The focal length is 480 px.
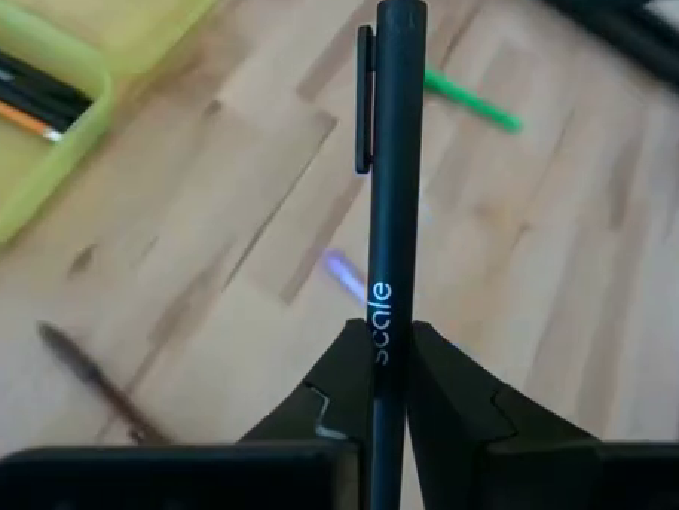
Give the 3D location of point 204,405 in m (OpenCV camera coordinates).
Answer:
(-0.082, 0.091, 0.291)

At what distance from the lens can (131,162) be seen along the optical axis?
33.0cm

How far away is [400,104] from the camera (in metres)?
0.094

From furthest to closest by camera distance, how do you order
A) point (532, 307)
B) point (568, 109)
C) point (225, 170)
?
point (568, 109) > point (532, 307) > point (225, 170)

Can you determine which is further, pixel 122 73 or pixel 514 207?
pixel 514 207

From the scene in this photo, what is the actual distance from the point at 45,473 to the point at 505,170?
429 mm

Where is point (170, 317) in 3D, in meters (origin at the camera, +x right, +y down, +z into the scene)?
(-0.106, 0.039, 0.303)

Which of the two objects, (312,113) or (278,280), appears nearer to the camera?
(278,280)

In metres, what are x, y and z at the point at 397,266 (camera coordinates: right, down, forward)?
(0.012, 0.002, 0.097)

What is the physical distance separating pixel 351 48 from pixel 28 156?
0.868ft

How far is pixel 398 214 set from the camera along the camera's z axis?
0.315 ft

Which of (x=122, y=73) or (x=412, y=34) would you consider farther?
(x=122, y=73)

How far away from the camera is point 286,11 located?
41.3 cm

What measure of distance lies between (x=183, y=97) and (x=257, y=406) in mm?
229

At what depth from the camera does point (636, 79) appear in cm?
51.4

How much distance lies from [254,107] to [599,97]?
0.355 meters

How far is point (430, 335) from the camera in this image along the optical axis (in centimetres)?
9.6

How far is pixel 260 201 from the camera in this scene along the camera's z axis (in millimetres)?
347

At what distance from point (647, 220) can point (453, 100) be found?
0.215 metres

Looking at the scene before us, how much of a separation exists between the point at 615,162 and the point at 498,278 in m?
0.196

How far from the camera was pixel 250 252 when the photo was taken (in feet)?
1.087

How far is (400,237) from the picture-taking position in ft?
0.317

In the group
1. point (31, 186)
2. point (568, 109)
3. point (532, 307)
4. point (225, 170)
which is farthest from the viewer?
point (568, 109)
